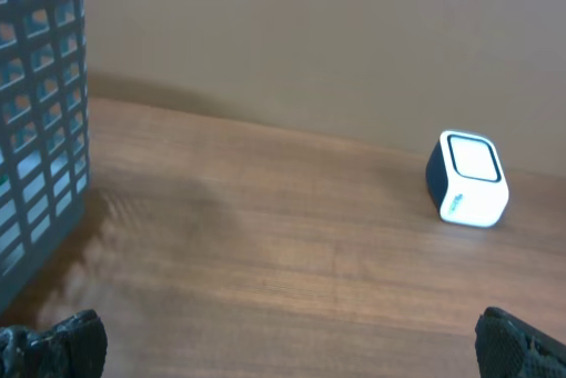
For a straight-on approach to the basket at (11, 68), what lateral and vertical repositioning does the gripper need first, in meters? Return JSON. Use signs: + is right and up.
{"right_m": -0.185, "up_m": 0.047}
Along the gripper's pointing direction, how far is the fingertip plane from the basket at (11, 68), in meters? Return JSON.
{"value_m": 0.178}
